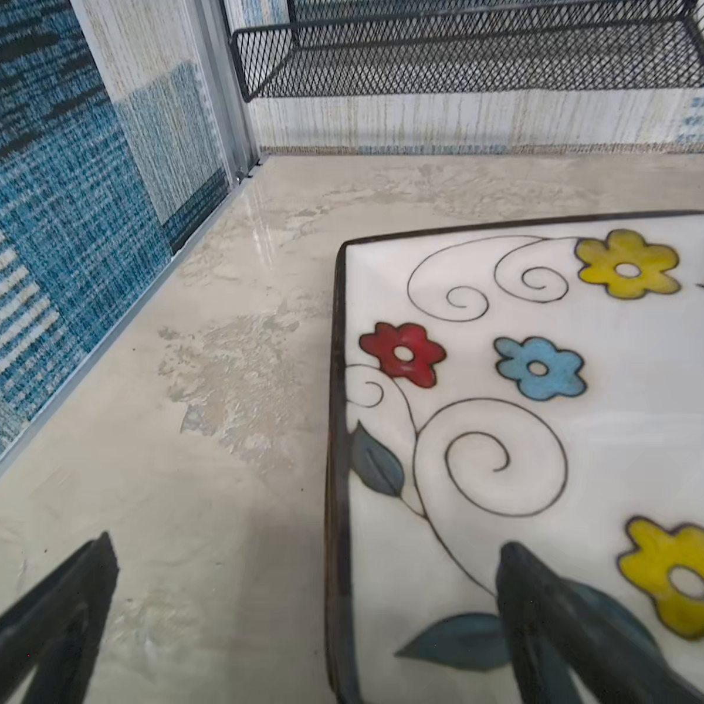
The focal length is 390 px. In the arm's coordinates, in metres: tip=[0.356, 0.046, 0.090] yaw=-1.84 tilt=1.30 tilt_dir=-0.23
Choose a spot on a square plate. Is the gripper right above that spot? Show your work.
Square plate: at (616, 426)
Where the gripper would land: (320, 602)
Offset right in the picture ≈ 0.114 m
Offset up in the picture ≈ 0.053 m
Picture right, in the arm's axes = (cos(yaw), sin(yaw)) = (cos(-1.84), sin(-1.84)) = (-0.266, -0.964)
Picture up, in the arm's axes = (-sin(yaw), cos(yaw)) = (0.964, -0.266)
Move = offset right × picture right + offset up × picture up = 0.114 × (-0.266, -0.964) + 0.053 × (0.964, -0.266) = (0.021, -0.124) m
Goal = tip + move = (0.356, 0.046) + (0.021, -0.124) = (0.377, -0.078) m
Length of the move = √(0.021² + (-0.124)²) = 0.126 m
Lined up (within 0.02 m)? 0.126 ≥ 0.02, so no
